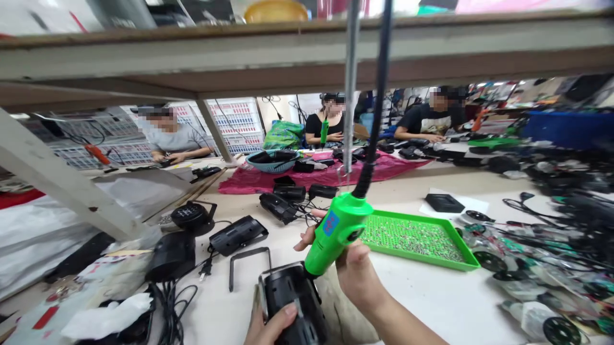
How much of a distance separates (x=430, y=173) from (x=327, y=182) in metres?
0.501

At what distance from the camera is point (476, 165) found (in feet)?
2.581

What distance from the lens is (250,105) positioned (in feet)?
5.123

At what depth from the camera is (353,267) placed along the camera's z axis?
0.139 meters

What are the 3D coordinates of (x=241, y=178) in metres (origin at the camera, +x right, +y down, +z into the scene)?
(-0.347, 0.030, 0.812)

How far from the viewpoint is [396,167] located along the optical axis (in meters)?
0.773

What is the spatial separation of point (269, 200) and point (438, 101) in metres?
1.562

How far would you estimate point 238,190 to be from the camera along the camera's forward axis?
647 mm

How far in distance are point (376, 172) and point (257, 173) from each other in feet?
2.137

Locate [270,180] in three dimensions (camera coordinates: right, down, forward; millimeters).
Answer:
(-184, 45, 780)

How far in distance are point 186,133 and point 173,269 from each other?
1.431 m

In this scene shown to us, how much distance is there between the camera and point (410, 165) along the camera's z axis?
77.1cm

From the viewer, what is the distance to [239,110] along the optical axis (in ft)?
5.188

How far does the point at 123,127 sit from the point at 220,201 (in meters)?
3.602

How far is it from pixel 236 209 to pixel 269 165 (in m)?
0.315

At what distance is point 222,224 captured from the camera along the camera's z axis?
0.485 meters

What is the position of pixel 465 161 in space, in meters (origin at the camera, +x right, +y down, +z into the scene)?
(0.891, -0.094, 0.836)

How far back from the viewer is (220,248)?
33.9 centimetres
